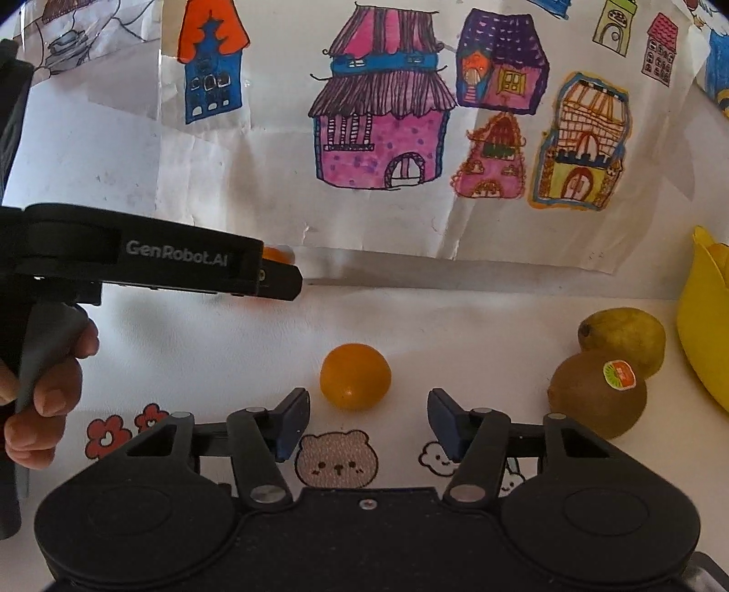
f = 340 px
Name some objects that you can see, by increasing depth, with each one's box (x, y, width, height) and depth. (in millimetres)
- brown kiwi: [548, 349, 99, 90], 139 mm
- orange fruit: [320, 343, 71, 67], 156 mm
- yellow-green pear: [578, 307, 88, 72], 167 mm
- paper with house drawings: [157, 0, 551, 272], 167 mm

